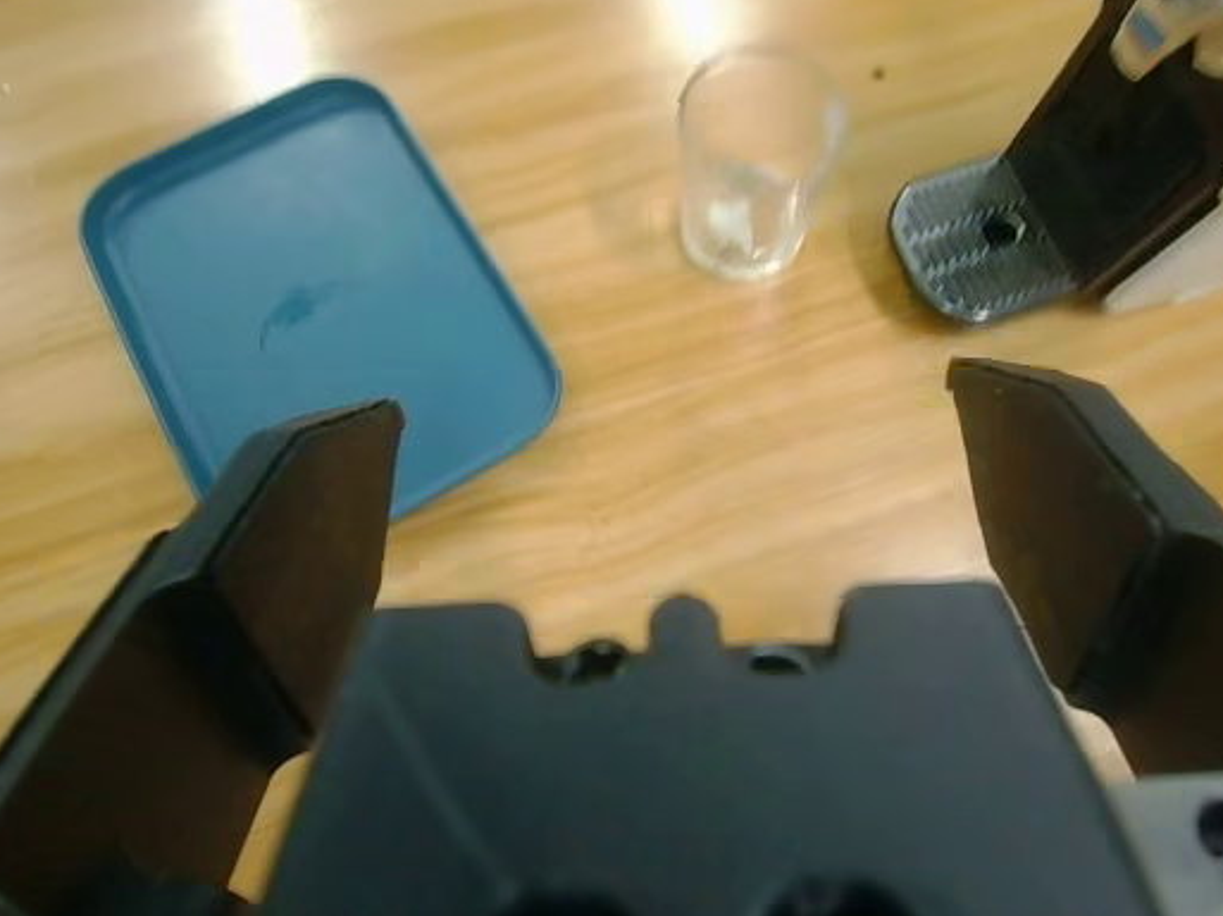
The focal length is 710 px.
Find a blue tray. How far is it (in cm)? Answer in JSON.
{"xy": [292, 265], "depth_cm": 36.0}
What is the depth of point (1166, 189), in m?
0.28
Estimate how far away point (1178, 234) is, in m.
0.29
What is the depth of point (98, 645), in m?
0.07
